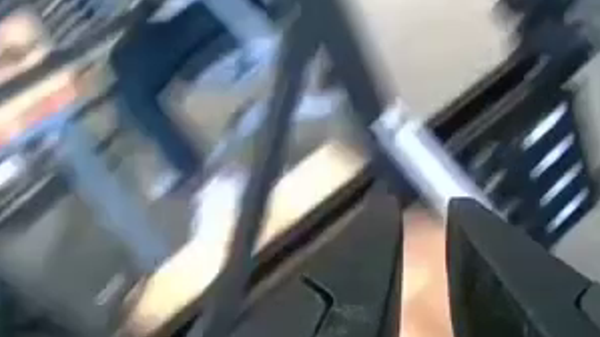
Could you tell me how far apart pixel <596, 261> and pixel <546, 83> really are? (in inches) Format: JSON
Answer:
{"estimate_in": 38.2}
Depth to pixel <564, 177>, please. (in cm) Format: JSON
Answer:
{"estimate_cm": 71.7}
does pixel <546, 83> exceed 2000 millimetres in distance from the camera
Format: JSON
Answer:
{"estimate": false}
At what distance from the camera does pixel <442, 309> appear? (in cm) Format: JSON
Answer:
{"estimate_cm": 53.3}
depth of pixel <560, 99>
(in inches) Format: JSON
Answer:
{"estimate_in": 26.9}
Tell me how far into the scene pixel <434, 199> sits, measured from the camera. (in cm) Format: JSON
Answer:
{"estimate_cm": 60.0}
